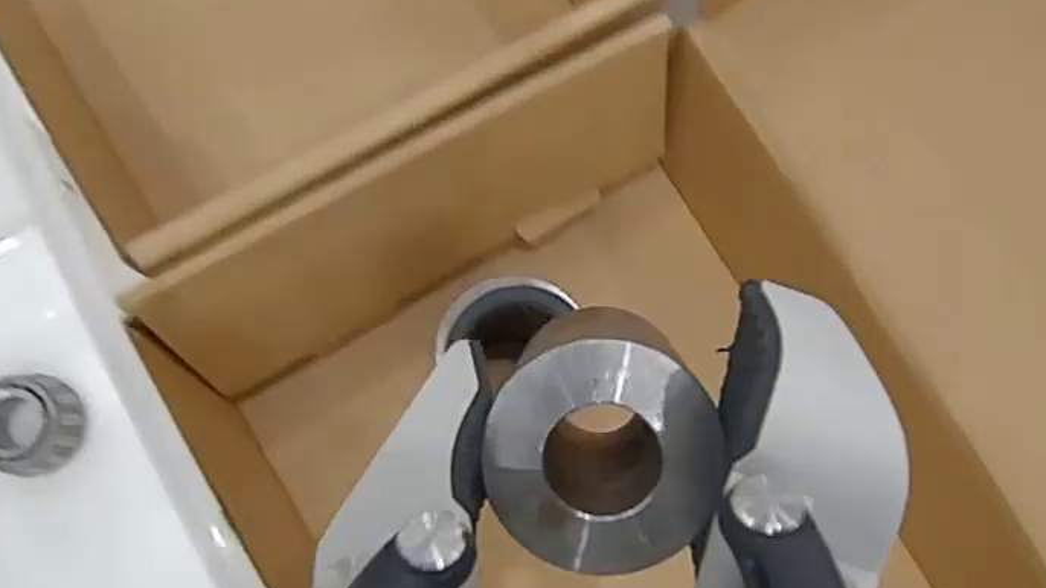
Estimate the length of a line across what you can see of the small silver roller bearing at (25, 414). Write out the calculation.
True span ~ 3.7 cm
Edge pixels: (25, 375), (25, 476)
Span in pixels = 476 - 375 = 101 px
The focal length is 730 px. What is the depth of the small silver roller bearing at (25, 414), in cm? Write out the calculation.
Depth = focal length * true span / span in pixels = 730 * 3.7 / 101 = 26.7 cm
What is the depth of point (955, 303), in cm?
23.3
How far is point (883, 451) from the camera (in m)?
0.094
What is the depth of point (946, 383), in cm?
23.7
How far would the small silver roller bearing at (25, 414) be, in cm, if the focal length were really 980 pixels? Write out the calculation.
Depth = focal length * true span / span in pixels = 980 * 3.7 / 101 = 35.9 cm
